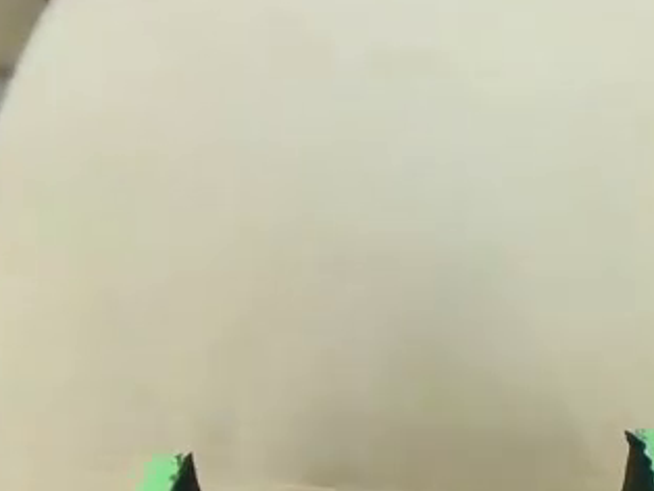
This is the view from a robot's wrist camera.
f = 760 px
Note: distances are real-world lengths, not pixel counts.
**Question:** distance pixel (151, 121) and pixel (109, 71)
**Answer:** about 2.5 cm

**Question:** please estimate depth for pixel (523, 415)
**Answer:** about 16.2 cm

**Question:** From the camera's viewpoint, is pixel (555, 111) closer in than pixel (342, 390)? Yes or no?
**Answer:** no

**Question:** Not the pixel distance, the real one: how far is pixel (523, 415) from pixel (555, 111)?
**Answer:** about 8.4 cm

